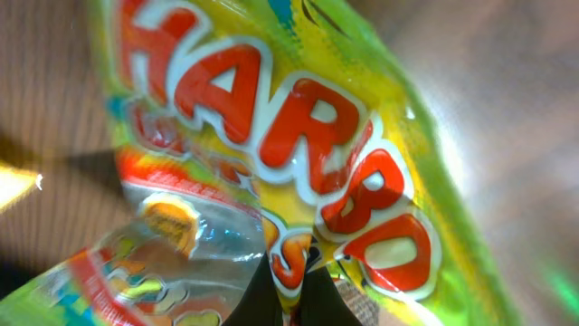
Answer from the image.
I need to know: is the spot at (430, 71) nearer the camera than the spot at (454, 186) is? (yes/no)
Answer:
yes
Estimate how far from the lens the spot at (491, 54) is. [cm]
Answer:
8.1 cm
Could you estimate how far the spot at (362, 56) is from the camera? [cm]
Answer:
8.3 cm
What is the distance between the camera and the spot at (519, 126)? [cm]
Answer:
9.3 cm
How far is the spot at (497, 54) from where the picture was taken? [cm]
Answer:
8.1 cm
What's the z-distance of the spot at (42, 58) from the camera? [cm]
Answer:
9.6 cm
